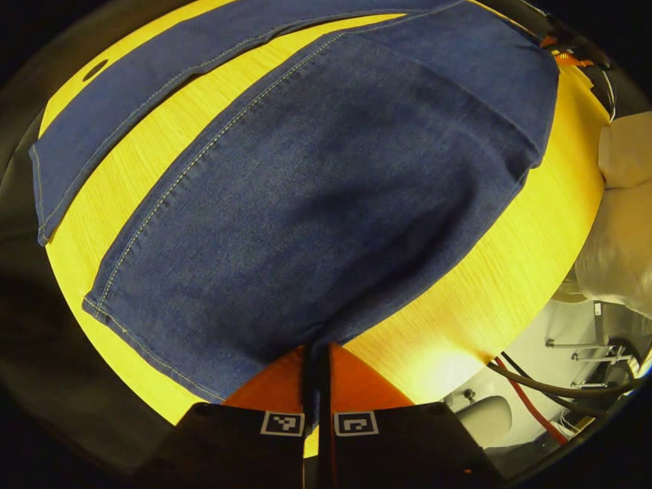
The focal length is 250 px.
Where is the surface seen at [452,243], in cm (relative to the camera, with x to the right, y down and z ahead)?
(7.4, -0.1, 13.2)

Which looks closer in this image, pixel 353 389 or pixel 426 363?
pixel 353 389

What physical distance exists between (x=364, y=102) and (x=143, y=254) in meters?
0.187

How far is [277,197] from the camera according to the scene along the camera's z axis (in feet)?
0.449

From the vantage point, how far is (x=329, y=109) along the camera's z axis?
0.137 m

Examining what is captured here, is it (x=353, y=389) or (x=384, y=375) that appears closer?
(x=353, y=389)

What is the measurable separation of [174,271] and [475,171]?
0.206 metres

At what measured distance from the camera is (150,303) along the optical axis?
135 millimetres

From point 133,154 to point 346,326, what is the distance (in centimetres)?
21.3

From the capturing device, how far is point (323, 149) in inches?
5.37

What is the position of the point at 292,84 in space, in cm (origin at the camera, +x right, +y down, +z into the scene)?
(-2.2, -12.5, 13.7)

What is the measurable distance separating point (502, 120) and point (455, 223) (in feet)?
0.373

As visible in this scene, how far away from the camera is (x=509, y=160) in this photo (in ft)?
0.441

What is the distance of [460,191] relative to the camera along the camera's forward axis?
13.4 centimetres

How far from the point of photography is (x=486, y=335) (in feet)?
0.449

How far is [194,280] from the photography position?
13.6 cm

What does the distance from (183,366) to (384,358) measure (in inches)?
5.29

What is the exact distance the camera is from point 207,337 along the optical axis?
134mm

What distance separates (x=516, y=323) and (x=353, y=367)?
0.134 meters

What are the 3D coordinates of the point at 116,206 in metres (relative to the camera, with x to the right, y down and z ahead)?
(-0.162, -0.034, 0.141)
